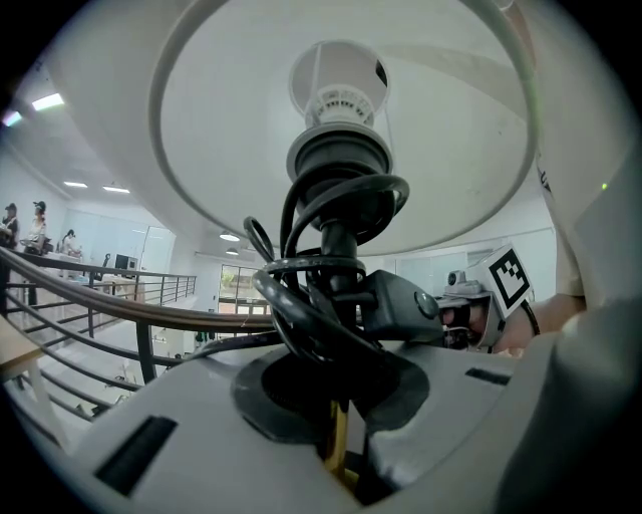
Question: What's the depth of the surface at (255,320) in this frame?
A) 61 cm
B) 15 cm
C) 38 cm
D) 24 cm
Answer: A)

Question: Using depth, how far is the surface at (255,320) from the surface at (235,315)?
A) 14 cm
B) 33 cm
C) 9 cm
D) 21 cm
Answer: C)

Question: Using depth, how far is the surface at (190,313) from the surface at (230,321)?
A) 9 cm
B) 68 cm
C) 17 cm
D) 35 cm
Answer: C)

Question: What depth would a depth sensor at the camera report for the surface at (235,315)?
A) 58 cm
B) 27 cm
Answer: A)

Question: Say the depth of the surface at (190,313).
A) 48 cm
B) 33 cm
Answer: A)

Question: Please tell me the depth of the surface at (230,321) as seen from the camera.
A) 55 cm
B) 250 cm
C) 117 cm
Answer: A)

